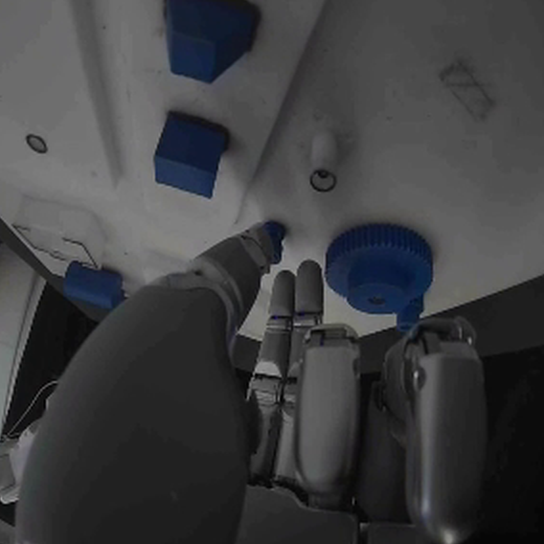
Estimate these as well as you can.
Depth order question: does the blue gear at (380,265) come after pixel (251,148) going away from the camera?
Yes.
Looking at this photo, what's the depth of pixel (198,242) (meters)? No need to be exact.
About 0.16 m.
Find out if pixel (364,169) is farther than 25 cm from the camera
No.
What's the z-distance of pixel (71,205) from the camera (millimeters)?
About 143 mm.
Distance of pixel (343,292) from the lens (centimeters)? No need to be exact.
About 15 cm.
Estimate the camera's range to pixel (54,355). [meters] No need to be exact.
About 1.06 m.
